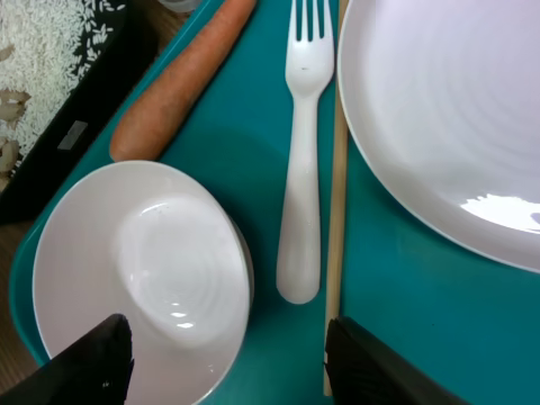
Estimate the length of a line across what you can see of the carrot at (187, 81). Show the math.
Actual span ≈ 2.3 cm
Edge pixels: (168, 66), (201, 92)
Span in the image = sqrt((201 - 168)^2 + (92 - 66)^2) = 42 px
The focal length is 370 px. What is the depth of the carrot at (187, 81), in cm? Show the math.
Depth = focal length * actual span / span in the image = 370 * 2.3 / 42 = 20.3 cm
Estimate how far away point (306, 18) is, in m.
0.193
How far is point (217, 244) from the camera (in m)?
0.203
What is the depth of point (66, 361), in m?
0.067
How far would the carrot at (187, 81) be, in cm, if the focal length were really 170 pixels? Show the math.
Depth = focal length * actual span / span in the image = 170 * 2.3 / 42 = 9.3 cm
